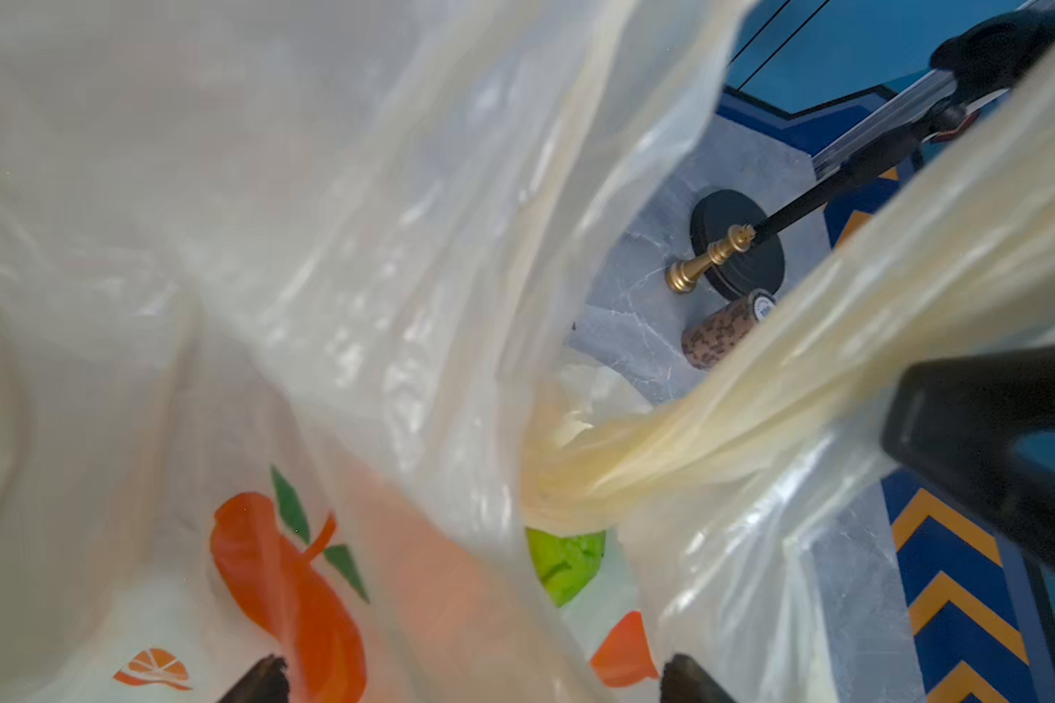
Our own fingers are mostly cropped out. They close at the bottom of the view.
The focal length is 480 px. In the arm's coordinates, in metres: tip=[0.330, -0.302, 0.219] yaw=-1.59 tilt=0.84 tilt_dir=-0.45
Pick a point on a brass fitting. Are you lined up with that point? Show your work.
Brass fitting: at (684, 273)
Where the gripper would land if it went straight down: (331, 602)
Offset right in the picture ≈ 0.285 m
Offset up in the picture ≈ 0.253 m
Picture right, in the arm's axes = (cos(yaw), sin(yaw)) = (cos(-1.59), sin(-1.59)) = (-0.019, -1.000)
Picture up, in the arm's axes = (-sin(yaw), cos(yaw)) = (1.000, -0.019)
Move = offset right × picture right + offset up × picture up = 0.285 × (-0.019, -1.000) + 0.253 × (1.000, -0.019) = (0.248, -0.290) m
New position = tip + move = (0.330, -0.302) + (0.248, -0.290) = (0.578, -0.592) m
Distance to move = √(0.248² + (-0.290)²) = 0.382 m
Lined up (within 0.02 m)? 0.382 ≥ 0.02, so no
